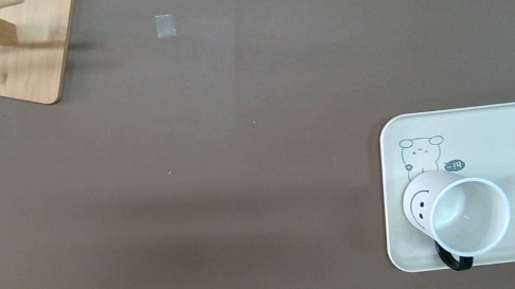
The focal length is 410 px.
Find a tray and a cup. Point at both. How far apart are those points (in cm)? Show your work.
Tray: pixel (491, 142), depth ≈ 55.4 cm
Cup: pixel (462, 211), depth ≈ 55.4 cm
Difference in the image plane ≈ 10.2 cm
Depth difference = 55.4 − 55.4 = 0.0 cm
Total distance = √(difference in the image plane² + depth difference²) = √(10.2² + 0.0²) = 10.2 cm
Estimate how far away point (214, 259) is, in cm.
57.4
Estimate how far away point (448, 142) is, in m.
0.554
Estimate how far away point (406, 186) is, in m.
0.562
